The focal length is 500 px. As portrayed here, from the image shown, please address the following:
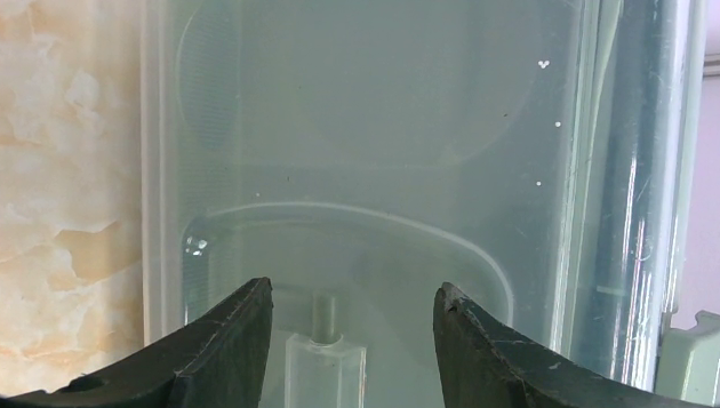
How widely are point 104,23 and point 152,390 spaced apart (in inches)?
9.11

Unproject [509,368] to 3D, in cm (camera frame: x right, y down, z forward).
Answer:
(2.6, 2.8, 8.4)

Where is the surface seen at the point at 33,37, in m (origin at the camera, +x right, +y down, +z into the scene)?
(-0.147, -0.075, 0.221)

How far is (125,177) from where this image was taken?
0.254 meters

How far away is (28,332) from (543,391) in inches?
9.53

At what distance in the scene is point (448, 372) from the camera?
0.410ft

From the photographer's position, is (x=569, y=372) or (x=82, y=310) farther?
(x=82, y=310)

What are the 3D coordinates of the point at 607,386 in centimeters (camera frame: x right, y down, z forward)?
(3.8, 2.8, 7.5)

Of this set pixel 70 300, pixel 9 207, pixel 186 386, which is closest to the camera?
pixel 186 386

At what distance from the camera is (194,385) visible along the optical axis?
0.075 meters

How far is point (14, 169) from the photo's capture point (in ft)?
0.717

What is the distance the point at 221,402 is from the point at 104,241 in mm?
192

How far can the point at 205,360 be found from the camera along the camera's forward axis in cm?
8.3

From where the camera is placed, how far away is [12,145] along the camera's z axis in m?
0.217

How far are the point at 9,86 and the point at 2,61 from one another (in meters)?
0.011

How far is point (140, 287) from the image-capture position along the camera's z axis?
0.863 ft

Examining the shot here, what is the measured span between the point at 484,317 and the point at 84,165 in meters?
0.212

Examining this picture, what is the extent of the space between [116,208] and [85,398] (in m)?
0.212

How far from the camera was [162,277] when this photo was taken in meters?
0.253

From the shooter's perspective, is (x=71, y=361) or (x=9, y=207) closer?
(x=9, y=207)

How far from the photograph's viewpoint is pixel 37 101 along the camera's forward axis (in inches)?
8.81

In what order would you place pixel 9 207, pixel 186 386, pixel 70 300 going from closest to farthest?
pixel 186 386 → pixel 9 207 → pixel 70 300

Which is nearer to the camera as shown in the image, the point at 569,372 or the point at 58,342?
the point at 569,372
